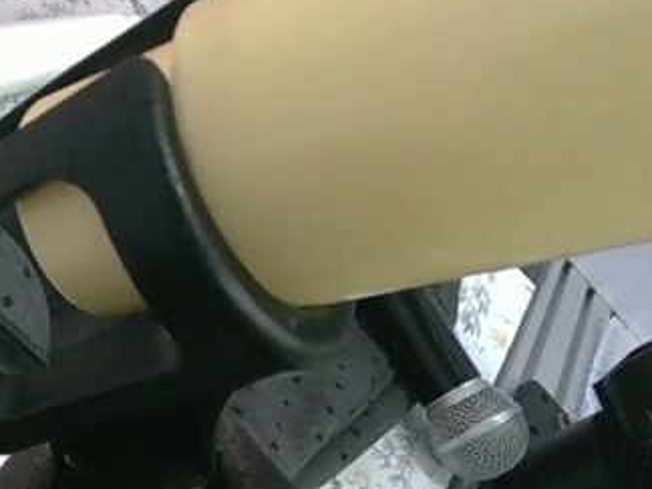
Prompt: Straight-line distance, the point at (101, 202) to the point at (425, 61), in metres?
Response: around 0.03 metres

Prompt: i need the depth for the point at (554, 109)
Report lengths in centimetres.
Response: around 7 centimetres

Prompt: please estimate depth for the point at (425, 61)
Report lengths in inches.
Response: around 3 inches

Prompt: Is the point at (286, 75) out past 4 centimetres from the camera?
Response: yes

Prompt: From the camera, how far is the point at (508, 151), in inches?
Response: around 3 inches

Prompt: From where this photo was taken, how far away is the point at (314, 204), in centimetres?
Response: around 8 centimetres

